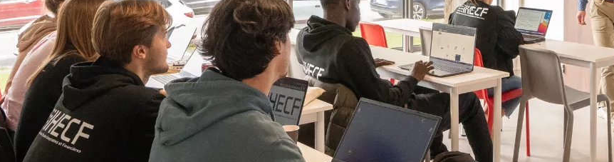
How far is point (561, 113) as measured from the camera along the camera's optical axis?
616 cm

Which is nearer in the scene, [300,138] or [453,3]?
[300,138]

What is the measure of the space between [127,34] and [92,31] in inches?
9.1

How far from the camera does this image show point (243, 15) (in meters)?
1.78

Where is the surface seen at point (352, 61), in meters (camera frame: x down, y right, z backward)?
(-0.08, 0.19, -3.73)

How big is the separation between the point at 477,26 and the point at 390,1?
2209 mm

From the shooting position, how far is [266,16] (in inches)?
70.3

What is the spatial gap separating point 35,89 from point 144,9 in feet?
1.77

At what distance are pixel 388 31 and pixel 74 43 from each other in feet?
11.8

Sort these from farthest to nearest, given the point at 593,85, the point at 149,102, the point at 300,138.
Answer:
the point at 593,85, the point at 300,138, the point at 149,102

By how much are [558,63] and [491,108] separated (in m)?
0.45

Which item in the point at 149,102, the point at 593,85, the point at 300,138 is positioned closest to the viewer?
the point at 149,102

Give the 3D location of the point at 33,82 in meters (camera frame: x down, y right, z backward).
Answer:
(0.00, -0.79, -2.78)

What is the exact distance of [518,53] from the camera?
477 centimetres

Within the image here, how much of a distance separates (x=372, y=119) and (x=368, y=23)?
322 cm

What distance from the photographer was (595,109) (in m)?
4.53

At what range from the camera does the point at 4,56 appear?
5.52m

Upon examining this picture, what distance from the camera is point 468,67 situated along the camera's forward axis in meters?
4.17

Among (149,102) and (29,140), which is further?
(29,140)

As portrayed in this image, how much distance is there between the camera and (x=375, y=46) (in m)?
5.43

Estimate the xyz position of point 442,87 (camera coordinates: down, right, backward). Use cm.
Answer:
(3, 61, -401)

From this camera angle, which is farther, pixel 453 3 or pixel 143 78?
pixel 453 3

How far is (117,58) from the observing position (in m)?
2.36
